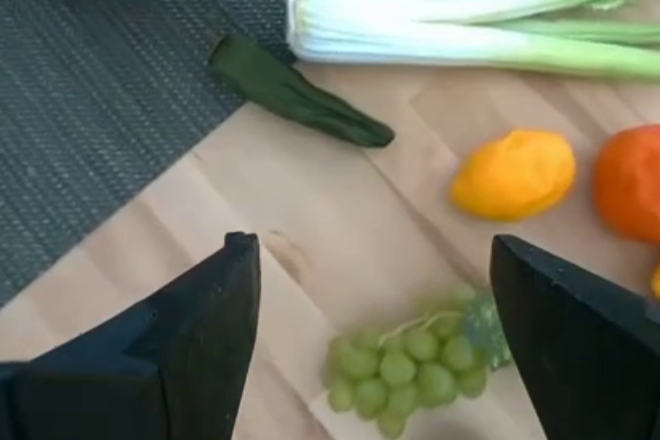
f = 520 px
> Which one is farther, camera-wise: the leek or the orange?
(A) the orange
(B) the leek
(B)
> Give me a length estimate for the dark green pepper.
(A) 223 millimetres
(B) 756 millimetres
(C) 121 millimetres
(D) 411 millimetres
(C)
> How far does the camera sit from the dark green pepper?
(A) 209 millimetres
(B) 339 millimetres
(B)
> Can I get the width of the lemon?
(A) 213 millimetres
(B) 430 millimetres
(C) 52 millimetres
(D) 106 millimetres
(C)
> Now find how far the lemon at [515, 175] is from the orange at [659, 181].
(A) 9 millimetres
(B) 83 millimetres
(C) 40 millimetres
(D) 19 millimetres
(B)
> The dark green pepper width?
(A) 26 millimetres
(B) 6 millimetres
(C) 58 millimetres
(D) 12 millimetres
(A)
> How long is the lemon, as best you can tell?
(A) 280 millimetres
(B) 150 millimetres
(C) 80 millimetres
(C)
